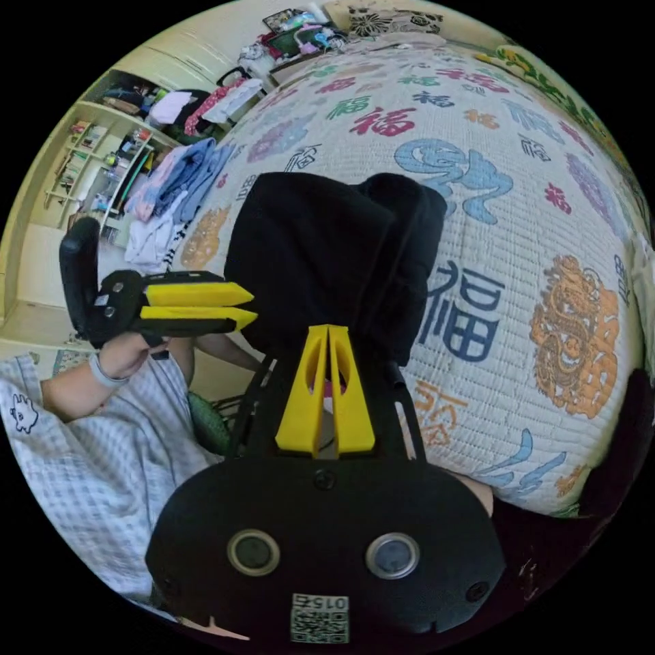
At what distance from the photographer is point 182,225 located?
346 mm

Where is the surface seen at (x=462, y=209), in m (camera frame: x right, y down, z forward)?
(0.117, -0.107, 0.124)

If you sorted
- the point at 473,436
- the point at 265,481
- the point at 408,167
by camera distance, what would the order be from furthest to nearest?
the point at 408,167 → the point at 473,436 → the point at 265,481

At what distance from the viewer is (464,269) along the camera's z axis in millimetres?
123

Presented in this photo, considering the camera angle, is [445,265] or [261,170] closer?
[445,265]

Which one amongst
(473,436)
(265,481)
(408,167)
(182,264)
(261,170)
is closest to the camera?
(265,481)

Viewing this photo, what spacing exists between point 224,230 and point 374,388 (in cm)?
34.2

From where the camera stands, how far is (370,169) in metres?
0.163

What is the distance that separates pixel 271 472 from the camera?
4.5cm

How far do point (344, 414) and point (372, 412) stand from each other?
0.011 metres

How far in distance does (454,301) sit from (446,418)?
88mm

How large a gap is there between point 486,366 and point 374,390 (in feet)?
0.335

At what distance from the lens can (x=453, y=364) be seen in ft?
0.401

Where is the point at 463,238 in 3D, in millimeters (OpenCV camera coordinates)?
(110, -76, 124)

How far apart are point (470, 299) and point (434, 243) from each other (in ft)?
0.164

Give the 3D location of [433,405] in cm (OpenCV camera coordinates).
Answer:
(7.8, 5.6, 12.5)

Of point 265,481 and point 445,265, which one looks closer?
point 265,481

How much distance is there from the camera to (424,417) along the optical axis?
0.414ft

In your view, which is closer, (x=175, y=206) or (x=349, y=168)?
(x=349, y=168)

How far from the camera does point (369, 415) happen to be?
0.221 feet

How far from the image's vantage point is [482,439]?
10.4cm

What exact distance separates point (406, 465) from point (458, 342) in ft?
0.357

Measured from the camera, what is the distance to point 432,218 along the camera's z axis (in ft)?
0.390
